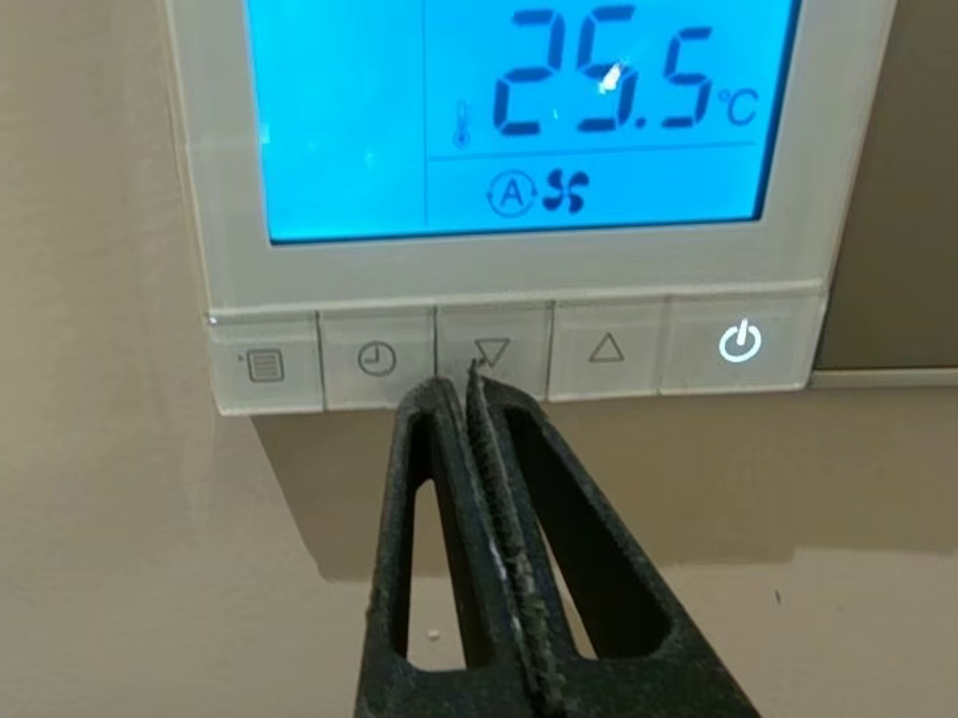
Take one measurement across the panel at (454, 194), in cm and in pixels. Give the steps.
True span: about 8.0 cm
Opposite edges: (192, 194), (850, 194)
Span in pixels = 850 - 192 = 658 px
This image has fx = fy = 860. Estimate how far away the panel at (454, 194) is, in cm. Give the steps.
Distance from the camera = focal length * true span / span in pixels = 860 * 8.0 / 658 = 10.5 cm
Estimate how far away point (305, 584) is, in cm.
15.5
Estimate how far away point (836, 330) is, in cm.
11.4
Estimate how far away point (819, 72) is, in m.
0.097
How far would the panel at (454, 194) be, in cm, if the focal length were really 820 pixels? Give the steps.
Distance from the camera = focal length * true span / span in pixels = 820 * 8.0 / 658 = 10.0 cm
